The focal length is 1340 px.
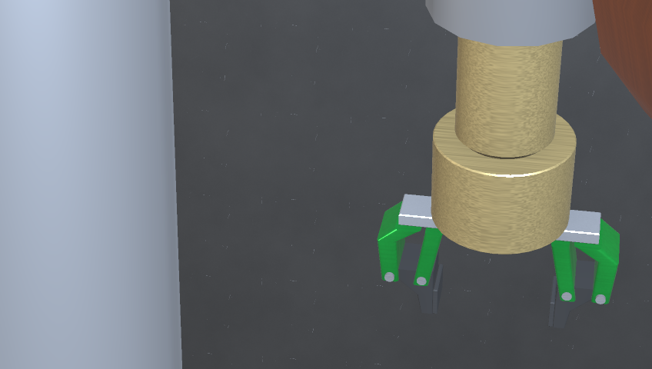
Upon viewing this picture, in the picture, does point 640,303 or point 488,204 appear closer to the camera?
point 488,204

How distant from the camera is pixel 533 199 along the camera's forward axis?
0.565 meters

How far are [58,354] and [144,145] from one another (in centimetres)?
5.1

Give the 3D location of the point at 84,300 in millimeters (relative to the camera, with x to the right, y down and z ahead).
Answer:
(-55, 26, 305)

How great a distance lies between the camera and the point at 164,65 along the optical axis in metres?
0.313

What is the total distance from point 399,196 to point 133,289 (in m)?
0.605

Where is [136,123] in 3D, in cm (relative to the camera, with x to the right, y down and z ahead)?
(-4.3, -1.4, 30.3)

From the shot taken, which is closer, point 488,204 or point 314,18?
point 488,204

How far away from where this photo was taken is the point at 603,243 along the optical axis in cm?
59.6

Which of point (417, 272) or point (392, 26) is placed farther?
point (392, 26)

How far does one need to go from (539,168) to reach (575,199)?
34.5cm

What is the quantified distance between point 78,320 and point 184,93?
1.990 ft

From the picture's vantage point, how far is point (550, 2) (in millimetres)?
508

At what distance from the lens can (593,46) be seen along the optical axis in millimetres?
861

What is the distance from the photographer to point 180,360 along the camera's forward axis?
1.134 feet

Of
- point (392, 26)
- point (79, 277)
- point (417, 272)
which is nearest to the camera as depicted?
point (79, 277)

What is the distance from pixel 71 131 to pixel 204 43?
60.6 centimetres

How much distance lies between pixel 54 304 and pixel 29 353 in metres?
0.014

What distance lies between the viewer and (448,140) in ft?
1.901

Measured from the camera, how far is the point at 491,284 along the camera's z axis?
36.34 inches

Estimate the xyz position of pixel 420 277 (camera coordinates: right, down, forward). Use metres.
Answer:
(0.043, 0.043, 0.618)

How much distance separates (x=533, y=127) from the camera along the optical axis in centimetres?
55.6

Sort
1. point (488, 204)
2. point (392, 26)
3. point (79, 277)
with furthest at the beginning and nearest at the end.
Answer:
point (392, 26), point (488, 204), point (79, 277)
